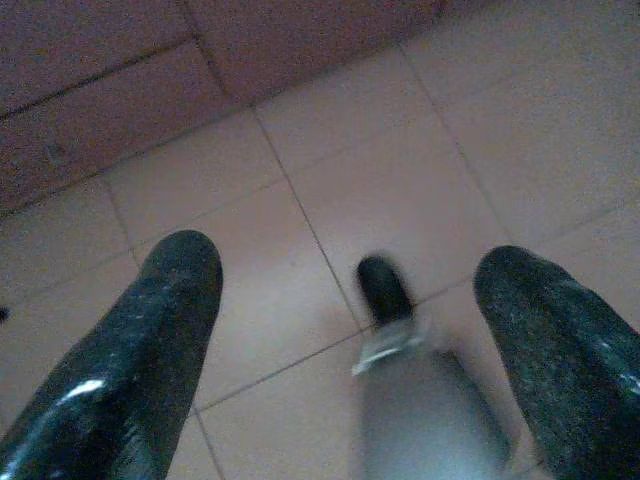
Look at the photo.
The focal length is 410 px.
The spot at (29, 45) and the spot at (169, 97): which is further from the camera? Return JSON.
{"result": "spot at (169, 97)"}
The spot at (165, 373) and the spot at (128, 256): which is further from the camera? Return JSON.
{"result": "spot at (128, 256)"}
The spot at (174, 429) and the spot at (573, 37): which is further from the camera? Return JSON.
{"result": "spot at (573, 37)"}
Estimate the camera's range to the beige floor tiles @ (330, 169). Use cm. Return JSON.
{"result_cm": 69.5}
